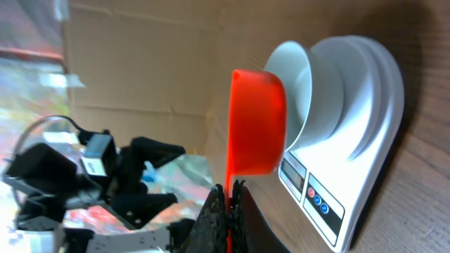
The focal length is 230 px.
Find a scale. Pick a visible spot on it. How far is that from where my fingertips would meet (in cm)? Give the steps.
Where the fingertips would meet: pixel (222, 209), depth ≈ 9.5 cm
Scale: pixel (328, 171), depth ≈ 25.2 cm
Forward = object depth − fingertip depth = 25.2 − 9.5 = 15.7 cm
Right of the fingertips ≈ 11.8 cm
Down from the fingertips ≈ 1.6 cm
Total distance = √(forward² + right² + down²) = √(15.7² + 11.8² + 1.6²) = 19.7 cm
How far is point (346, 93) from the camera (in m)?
0.212
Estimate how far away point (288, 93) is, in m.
0.299
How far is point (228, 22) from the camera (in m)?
0.849
